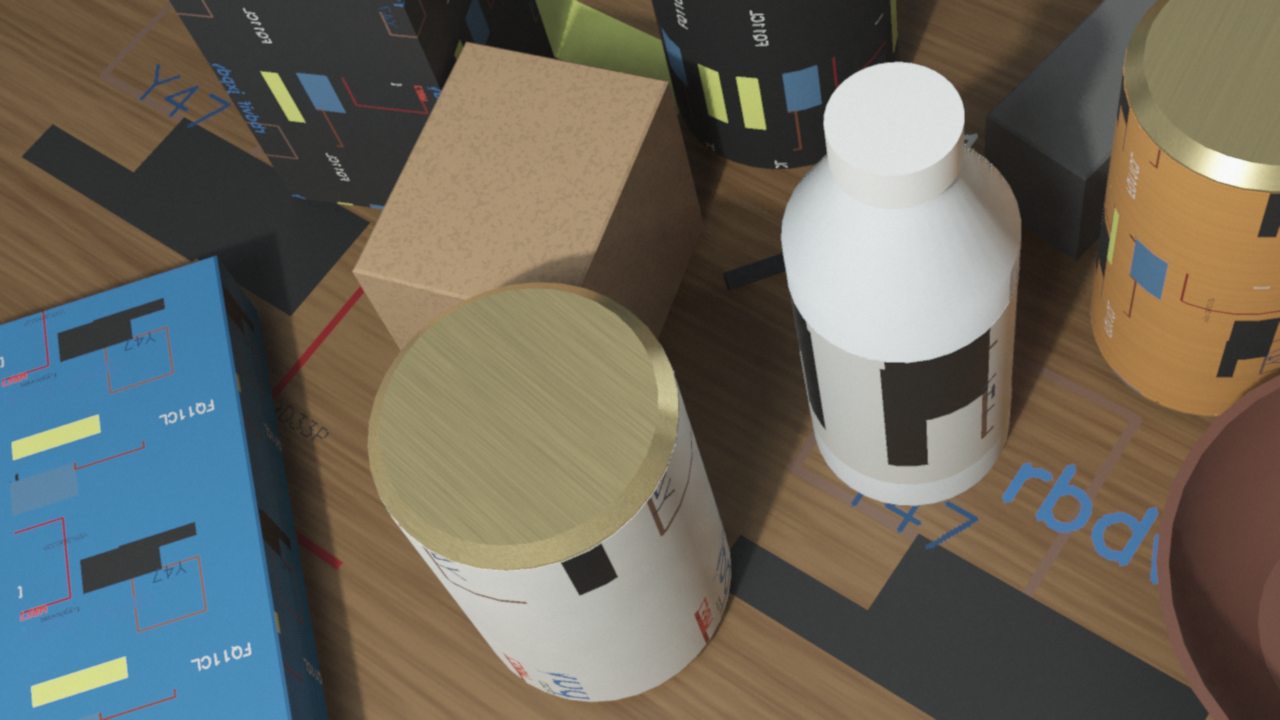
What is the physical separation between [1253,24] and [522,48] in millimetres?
238

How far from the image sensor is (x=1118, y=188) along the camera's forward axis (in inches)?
16.32

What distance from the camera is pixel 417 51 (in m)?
0.466

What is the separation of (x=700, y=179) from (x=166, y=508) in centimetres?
19.6

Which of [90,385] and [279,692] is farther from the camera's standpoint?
[90,385]

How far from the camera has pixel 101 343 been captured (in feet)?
1.651

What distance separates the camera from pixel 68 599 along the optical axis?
0.464 metres

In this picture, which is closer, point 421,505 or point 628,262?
point 421,505

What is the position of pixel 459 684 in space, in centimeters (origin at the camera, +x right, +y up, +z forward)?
(-5.1, -9.2, 47.1)

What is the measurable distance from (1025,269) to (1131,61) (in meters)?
0.122

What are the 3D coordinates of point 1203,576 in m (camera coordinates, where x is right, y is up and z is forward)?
(0.146, -0.056, 0.430)

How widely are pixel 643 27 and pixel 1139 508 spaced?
0.235 meters

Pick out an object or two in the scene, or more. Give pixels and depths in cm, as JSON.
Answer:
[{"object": "can", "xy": [555, 488], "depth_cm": 37.2}, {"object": "bottle", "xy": [904, 290], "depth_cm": 37.9}]

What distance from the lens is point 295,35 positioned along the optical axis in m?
0.474

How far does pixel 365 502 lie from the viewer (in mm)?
503

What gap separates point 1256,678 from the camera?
427 mm

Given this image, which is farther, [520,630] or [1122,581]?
[1122,581]

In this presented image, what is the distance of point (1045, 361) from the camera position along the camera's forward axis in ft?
1.601
